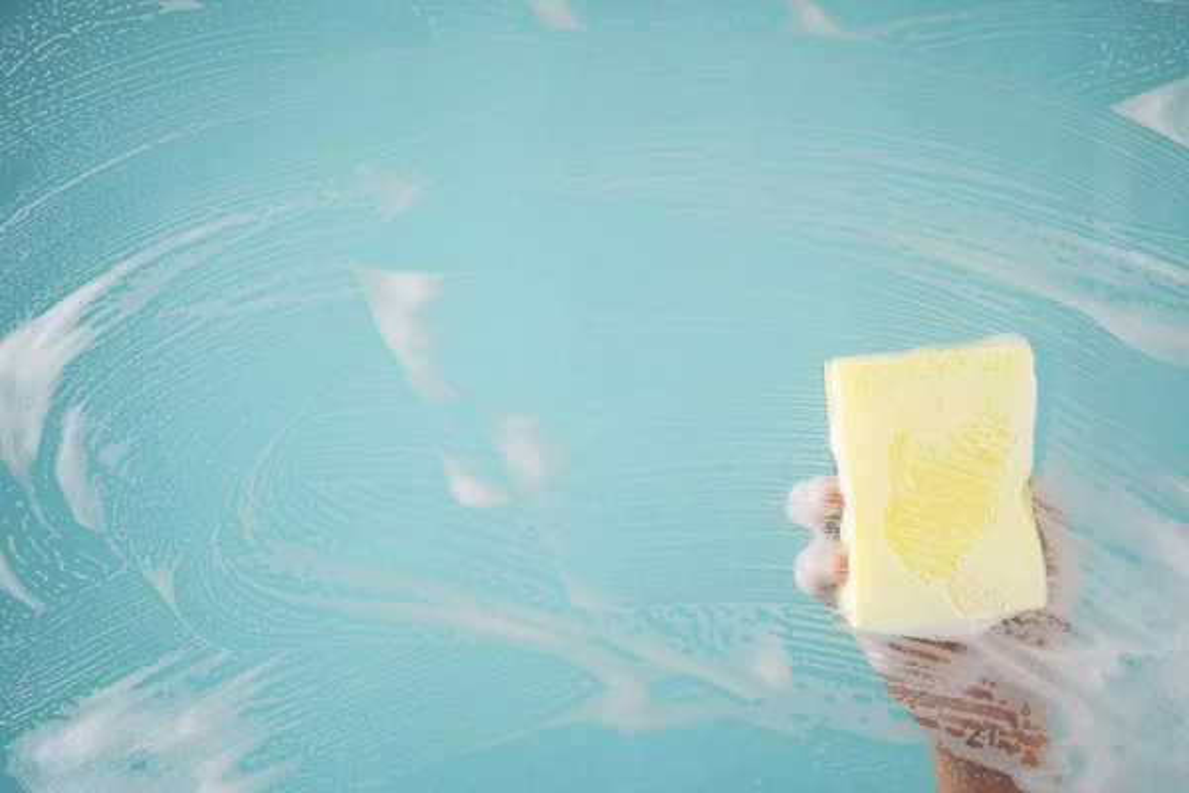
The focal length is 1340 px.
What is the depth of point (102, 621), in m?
0.638
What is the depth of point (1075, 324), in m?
0.657
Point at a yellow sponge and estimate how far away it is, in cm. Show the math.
Position in the image: (938, 488)
Edges: (934, 349), (938, 635)
Size in the image = √((938 − 934)² + (635 − 349)²) = 286 px
Real size ≈ 12.7 cm
Depth = focal length × real size / size in the image = 1340 × 12.7 / 286 = 59.5 cm
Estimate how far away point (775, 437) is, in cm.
64.9
